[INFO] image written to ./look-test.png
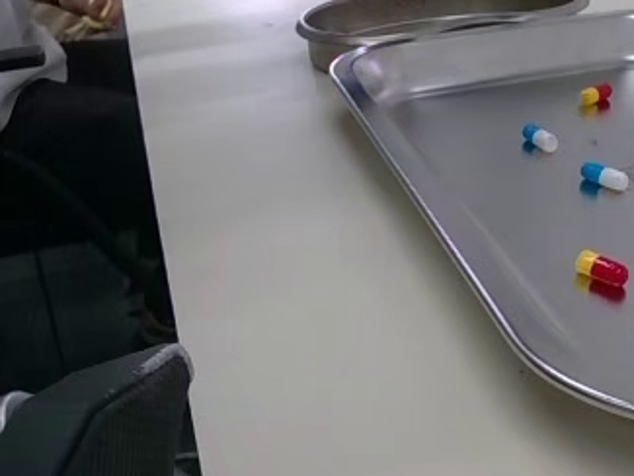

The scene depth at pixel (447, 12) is 52.6 cm.
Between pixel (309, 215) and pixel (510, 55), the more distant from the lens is pixel (510, 55).
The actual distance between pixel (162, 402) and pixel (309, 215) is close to 21.8 cm.
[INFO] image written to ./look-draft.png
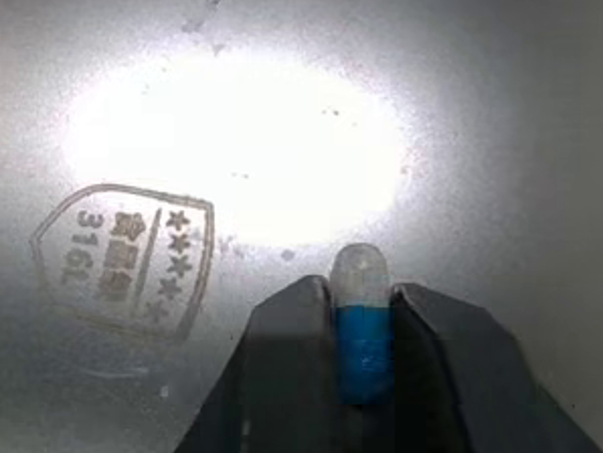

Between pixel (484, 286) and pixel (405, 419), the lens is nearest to pixel (405, 419).
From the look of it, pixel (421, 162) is 11.6 cm from the camera.
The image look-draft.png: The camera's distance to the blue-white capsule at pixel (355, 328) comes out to 10.1 cm.
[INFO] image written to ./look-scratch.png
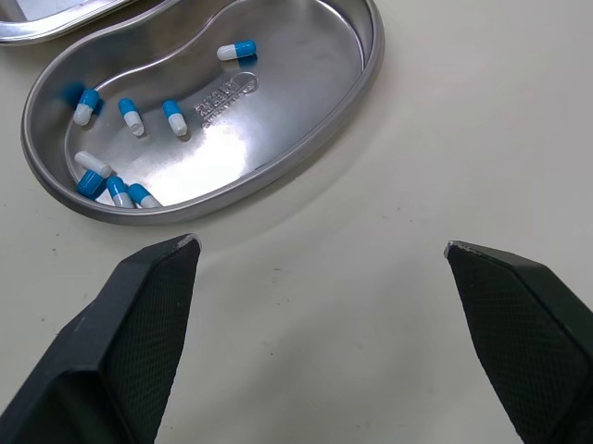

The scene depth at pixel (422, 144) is 17.7 cm.
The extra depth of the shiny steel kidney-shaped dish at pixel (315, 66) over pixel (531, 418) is 12.9 cm.
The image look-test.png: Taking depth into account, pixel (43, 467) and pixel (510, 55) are 38.5 cm apart.
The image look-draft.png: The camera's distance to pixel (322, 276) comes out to 11.0 cm.
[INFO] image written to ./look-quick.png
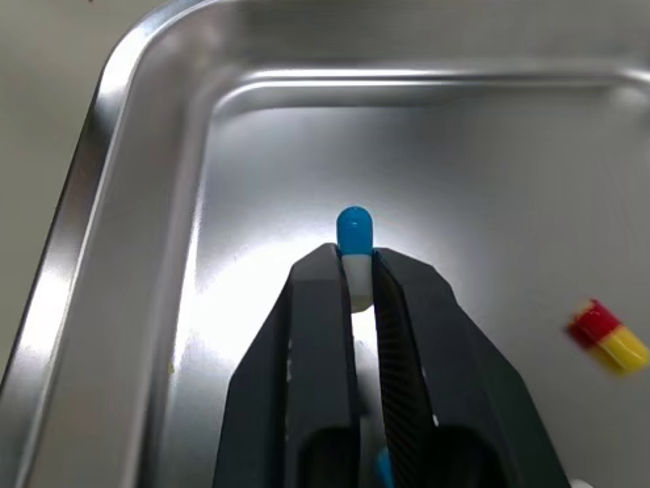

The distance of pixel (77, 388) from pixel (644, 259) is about 15.5 cm.
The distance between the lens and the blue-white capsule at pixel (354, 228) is 10.4 cm.
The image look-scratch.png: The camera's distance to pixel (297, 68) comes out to 19.6 cm.
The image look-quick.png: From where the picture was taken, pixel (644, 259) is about 14.9 cm away.
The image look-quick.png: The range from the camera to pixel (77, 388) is 11.2 cm.
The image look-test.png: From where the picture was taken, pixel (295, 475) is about 18.4 cm away.
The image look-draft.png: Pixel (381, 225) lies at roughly 11.3 cm from the camera.
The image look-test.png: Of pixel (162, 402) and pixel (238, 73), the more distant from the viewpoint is pixel (238, 73).
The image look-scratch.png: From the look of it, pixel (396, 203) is 16.6 cm from the camera.
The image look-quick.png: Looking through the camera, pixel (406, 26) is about 16.9 cm away.
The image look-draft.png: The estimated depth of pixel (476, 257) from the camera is 11.3 cm.
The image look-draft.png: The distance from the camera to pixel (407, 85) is 12.0 cm.
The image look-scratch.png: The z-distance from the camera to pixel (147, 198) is 16.3 cm.
